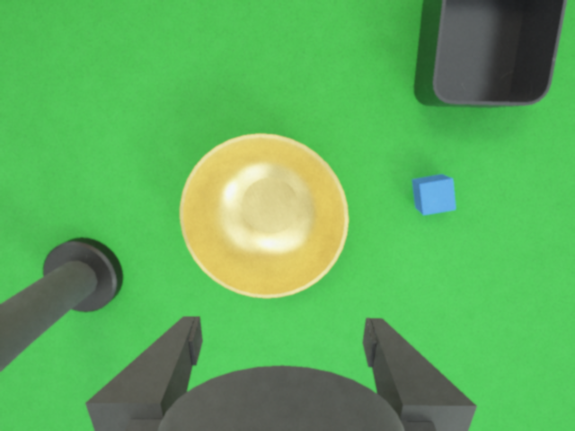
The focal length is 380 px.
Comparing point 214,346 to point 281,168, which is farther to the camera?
point 214,346

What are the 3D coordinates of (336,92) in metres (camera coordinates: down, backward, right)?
(-0.127, -0.391, 0.051)

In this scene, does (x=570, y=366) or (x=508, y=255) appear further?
(x=570, y=366)

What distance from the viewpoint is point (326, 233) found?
398 millimetres

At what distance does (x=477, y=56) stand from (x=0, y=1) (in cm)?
48.9

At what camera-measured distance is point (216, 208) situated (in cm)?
41.3

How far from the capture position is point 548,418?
46.7 centimetres

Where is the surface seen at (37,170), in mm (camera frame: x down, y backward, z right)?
(-52, -435, -288)

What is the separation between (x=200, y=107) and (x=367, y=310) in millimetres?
299

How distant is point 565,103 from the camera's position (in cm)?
37.8

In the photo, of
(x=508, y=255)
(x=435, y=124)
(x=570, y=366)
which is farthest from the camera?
(x=570, y=366)

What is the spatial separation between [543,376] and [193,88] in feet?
1.72

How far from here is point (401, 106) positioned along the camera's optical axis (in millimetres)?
390

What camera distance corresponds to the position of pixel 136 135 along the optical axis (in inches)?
16.42

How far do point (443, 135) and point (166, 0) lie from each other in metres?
0.31

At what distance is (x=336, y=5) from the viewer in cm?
37.1

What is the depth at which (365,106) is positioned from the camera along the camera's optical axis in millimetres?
392
